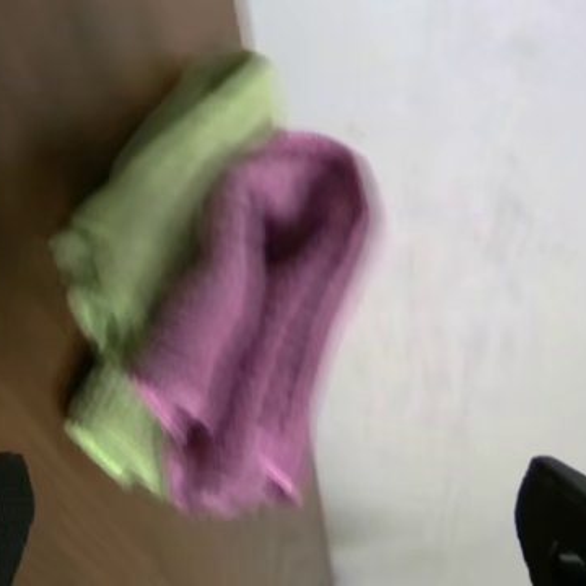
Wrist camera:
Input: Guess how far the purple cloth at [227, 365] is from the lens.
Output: approximately 18.4 cm
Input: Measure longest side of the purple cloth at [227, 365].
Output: approximately 16.2 cm
